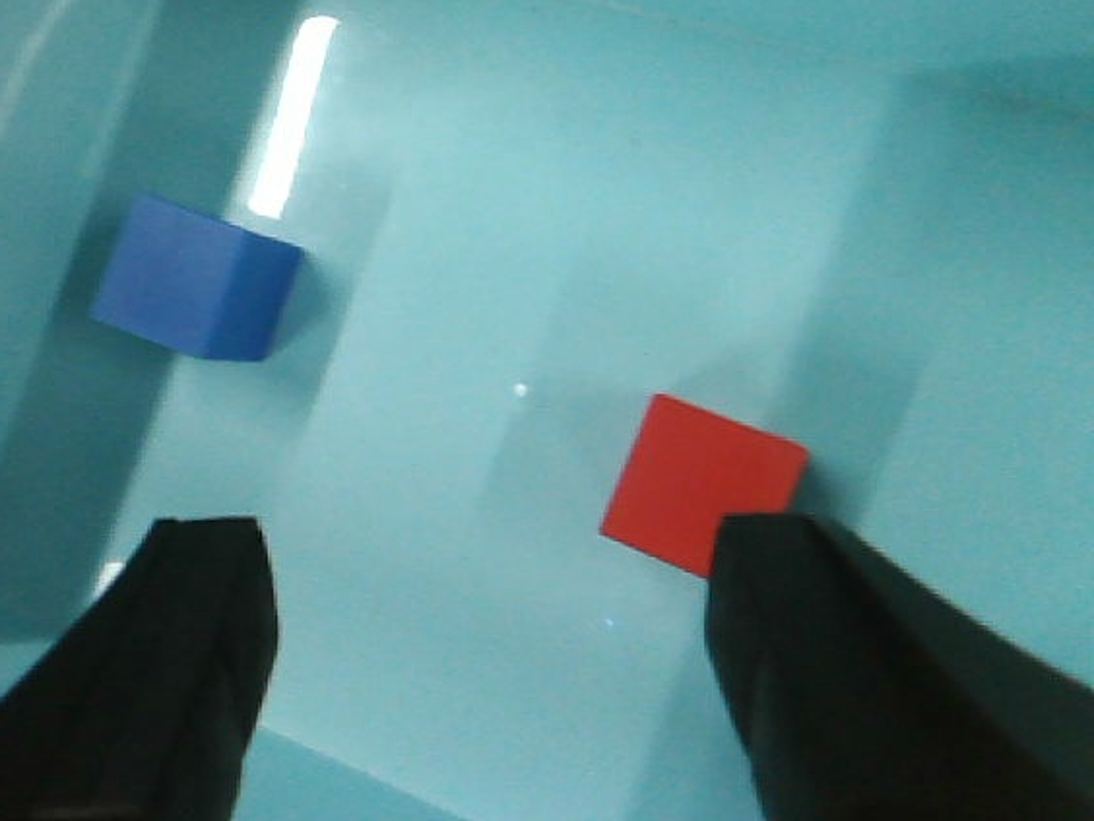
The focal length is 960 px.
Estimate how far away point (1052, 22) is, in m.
0.207
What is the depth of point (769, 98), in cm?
26.0
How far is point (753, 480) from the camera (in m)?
0.215
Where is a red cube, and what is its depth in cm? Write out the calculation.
Position in the image: (699, 466)
Endpoints: (675, 563), (732, 421)
Apparent size = sqrt((732 - 675)**2 + (563 - 421)**2) = 153 px
Real size ~ 3.4 cm
Distance from the camera = focal length * real size / apparent size = 960 * 3.4 / 153 = 21.3 cm
